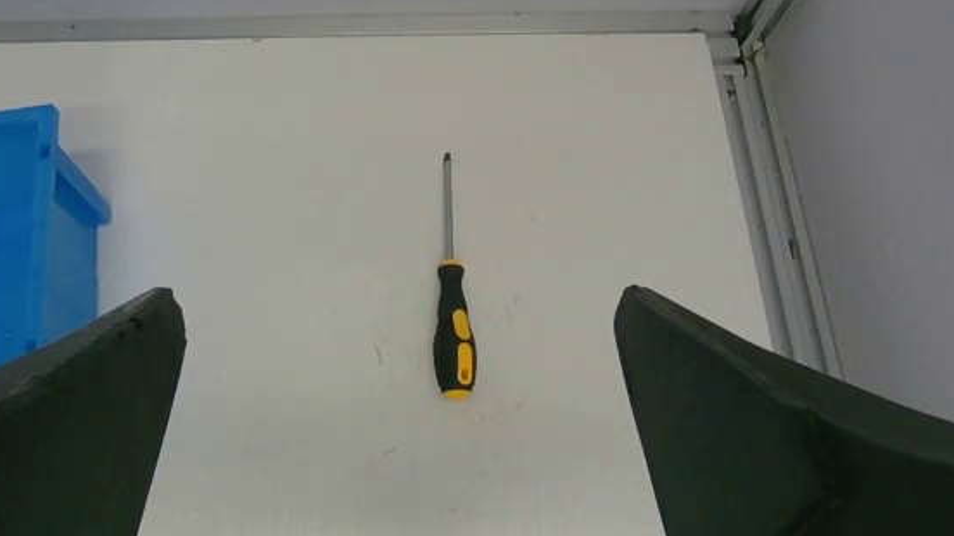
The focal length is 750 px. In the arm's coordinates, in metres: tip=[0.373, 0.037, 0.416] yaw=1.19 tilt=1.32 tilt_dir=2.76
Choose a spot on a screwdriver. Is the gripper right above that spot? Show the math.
Screwdriver: at (453, 346)
Where the gripper would land: (409, 488)
Gap right in the picture ≈ 0.030 m
Gap up in the picture ≈ 0.091 m
Picture right, in the arm's axes = (cos(yaw), sin(yaw)) = (cos(1.19), sin(1.19)) = (0.372, 0.928)
Picture up, in the arm's axes = (-sin(yaw), cos(yaw)) = (-0.928, 0.372)
Move = gap right * picture right + gap up * picture up = 0.030 * (0.372, 0.928) + 0.091 * (-0.928, 0.372) = (-0.073, 0.062) m
Goal = tip + move = (0.373, 0.037) + (-0.073, 0.062) = (0.300, 0.099) m
Length of the move = sqrt((-0.073)^2 + 0.062^2) = 0.096 m
Lined up (within 0.02 m)? 0.096 >= 0.02, so no
